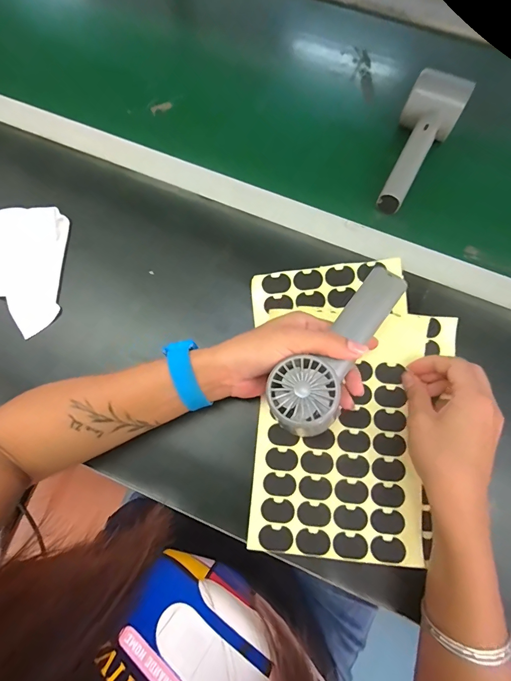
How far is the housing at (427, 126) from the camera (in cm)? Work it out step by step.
Opposite edges: (450, 73), (378, 209)
True span ~ 16.2 cm
Apparent span = sqrt((450 - 378)**2 + (209 - 73)**2) = 154 px
Focal length ~ 360 px
Depth = focal length * true span / apparent span = 360 * 16.2 / 154 = 37.9 cm
